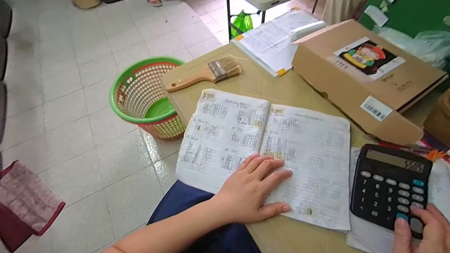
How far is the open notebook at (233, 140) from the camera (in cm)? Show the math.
Edge pixels: (182, 138), (348, 178)
Physical size parallel to the image plane: about 38.9 cm
Apparent size = sqrt((348 - 182)^2 + (178 - 138)^2) = 171 px
Focal length: about 200 px
Distance = focal length * physical size / apparent size = 200 * 38.9 / 171 = 45.5 cm
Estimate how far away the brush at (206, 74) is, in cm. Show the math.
Edge pixels: (165, 89), (239, 63)
Physical size parallel to the image plane: about 22.6 cm
Apparent size = sqrt((239 - 165)^2 + (89 - 63)^2) = 78 px
Distance = focal length * physical size / apparent size = 200 * 22.6 / 78 = 57.9 cm
